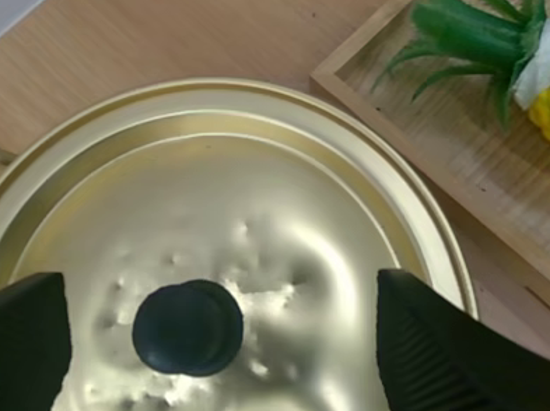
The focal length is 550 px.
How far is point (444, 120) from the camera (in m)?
0.252
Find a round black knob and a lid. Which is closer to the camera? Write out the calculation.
Round black knob: pixel (188, 325), depth ≈ 14.1 cm
Lid: pixel (240, 188), depth ≈ 18.2 cm
Depths: 14.1 < 18.2
Closer: round black knob
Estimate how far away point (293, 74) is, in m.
0.274
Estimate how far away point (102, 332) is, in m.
0.167
